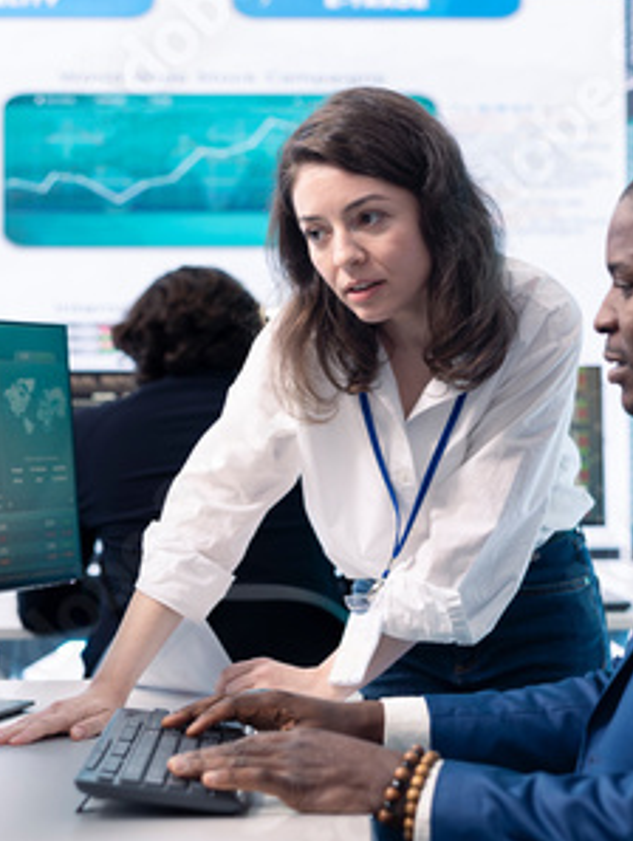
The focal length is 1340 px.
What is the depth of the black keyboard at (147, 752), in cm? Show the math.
Endpoints: (74, 785), (248, 799)
True size ≈ 14.9 cm
Size in pixels = √((248 - 74)² + (799 - 785)²) = 175 px
Distance from the camera = focal length · true size / size in pixels = 1340 · 14.9 / 175 = 114.1 cm
